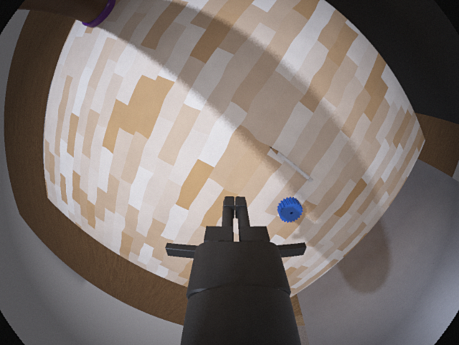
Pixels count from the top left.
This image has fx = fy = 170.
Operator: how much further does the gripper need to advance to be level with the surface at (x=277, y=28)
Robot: about 12.4 centimeters
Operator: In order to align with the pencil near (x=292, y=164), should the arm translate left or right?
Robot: right
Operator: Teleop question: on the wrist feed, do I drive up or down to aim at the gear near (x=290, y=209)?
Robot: down
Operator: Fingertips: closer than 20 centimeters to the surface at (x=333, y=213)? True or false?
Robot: false
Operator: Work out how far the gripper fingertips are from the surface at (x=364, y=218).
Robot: about 41.5 centimeters
